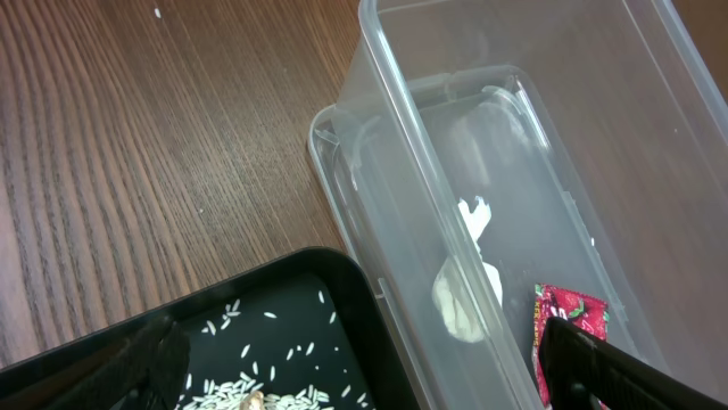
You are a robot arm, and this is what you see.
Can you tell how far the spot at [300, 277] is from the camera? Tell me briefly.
The z-distance from the camera to the spot at [300, 277] is 0.206 meters.
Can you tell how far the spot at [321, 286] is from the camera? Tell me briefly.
The z-distance from the camera to the spot at [321, 286] is 0.209 meters.
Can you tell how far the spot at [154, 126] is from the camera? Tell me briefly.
The z-distance from the camera to the spot at [154, 126] is 0.205 meters.
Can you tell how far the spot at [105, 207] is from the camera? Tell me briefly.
The z-distance from the camera to the spot at [105, 207] is 0.188 meters.
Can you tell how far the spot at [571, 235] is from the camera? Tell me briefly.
The z-distance from the camera to the spot at [571, 235] is 0.277 meters.
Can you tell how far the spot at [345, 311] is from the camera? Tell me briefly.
The z-distance from the camera to the spot at [345, 311] is 0.202 meters.
